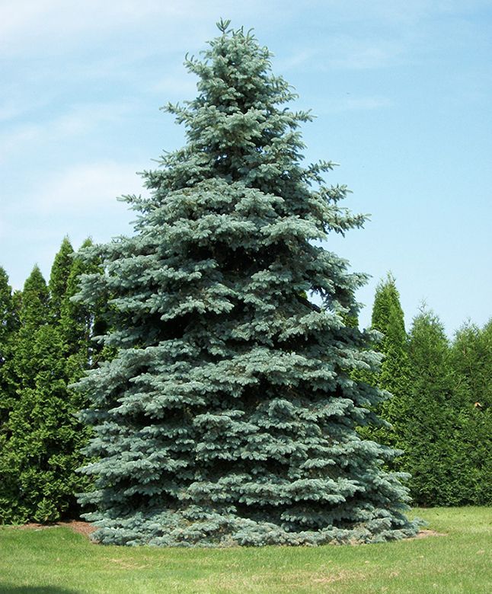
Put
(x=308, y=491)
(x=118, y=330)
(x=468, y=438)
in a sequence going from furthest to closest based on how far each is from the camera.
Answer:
(x=468, y=438)
(x=118, y=330)
(x=308, y=491)

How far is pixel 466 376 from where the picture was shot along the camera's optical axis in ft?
53.8

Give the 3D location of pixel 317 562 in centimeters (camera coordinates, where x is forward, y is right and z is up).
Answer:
(848, 85, -312)

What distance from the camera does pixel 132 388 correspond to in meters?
11.0

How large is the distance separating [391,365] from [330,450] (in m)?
5.76

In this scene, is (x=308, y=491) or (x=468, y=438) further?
(x=468, y=438)

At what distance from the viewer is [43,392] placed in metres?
12.9

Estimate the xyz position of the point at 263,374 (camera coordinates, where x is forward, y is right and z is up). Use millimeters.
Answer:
(10586, 252, -1136)

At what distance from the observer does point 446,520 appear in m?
13.2

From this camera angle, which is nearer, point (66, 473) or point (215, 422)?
point (215, 422)

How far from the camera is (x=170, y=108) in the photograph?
38.5 feet

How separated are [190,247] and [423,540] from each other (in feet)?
18.1

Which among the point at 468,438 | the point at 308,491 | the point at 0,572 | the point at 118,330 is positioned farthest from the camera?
the point at 468,438

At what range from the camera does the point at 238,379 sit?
10.2m

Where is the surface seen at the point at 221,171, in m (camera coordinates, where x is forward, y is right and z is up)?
(11.77, -0.40, 2.05)

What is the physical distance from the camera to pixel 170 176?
11609 mm

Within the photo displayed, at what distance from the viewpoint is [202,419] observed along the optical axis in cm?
1005

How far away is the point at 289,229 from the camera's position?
34.2ft

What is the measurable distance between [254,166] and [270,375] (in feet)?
11.1

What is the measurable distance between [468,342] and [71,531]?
9802 millimetres

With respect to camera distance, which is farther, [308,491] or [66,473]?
[66,473]

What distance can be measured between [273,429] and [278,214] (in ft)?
11.3

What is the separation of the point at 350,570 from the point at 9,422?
24.5 ft
